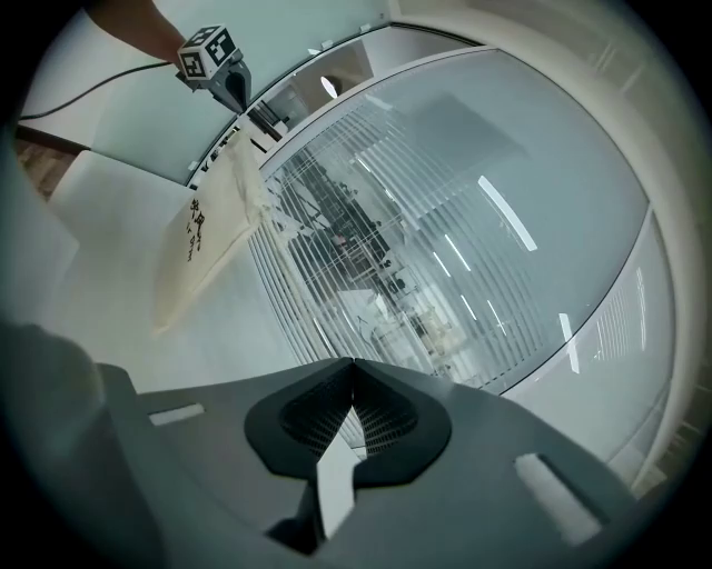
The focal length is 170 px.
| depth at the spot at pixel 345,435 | 0.401 m |
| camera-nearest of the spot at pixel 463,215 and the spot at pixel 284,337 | The spot at pixel 463,215 |
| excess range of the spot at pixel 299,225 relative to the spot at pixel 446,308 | 0.140 m |
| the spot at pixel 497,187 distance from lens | 0.344 m |
